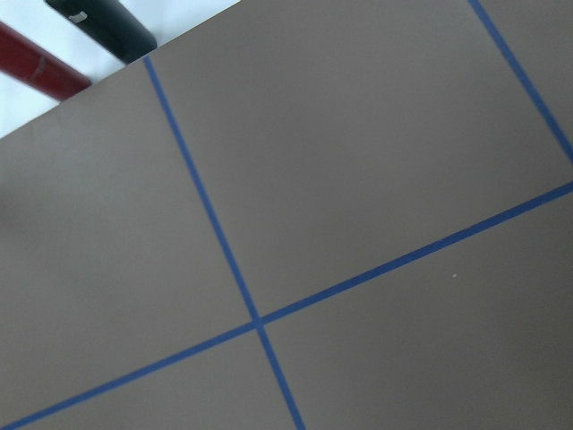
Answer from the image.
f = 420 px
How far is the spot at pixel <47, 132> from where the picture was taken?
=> Approximately 59.6 centimeters.
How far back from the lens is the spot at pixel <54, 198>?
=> Approximately 58.0 centimeters.
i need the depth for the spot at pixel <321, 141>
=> Approximately 51.1 centimeters.
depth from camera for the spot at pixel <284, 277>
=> Approximately 50.0 centimeters.
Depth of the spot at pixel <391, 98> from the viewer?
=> Approximately 49.9 centimeters.
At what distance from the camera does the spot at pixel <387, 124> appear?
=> Approximately 49.6 centimeters.
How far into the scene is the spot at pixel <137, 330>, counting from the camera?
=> Approximately 53.1 centimeters.
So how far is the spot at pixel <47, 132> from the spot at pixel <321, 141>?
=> Approximately 39.6 centimeters.
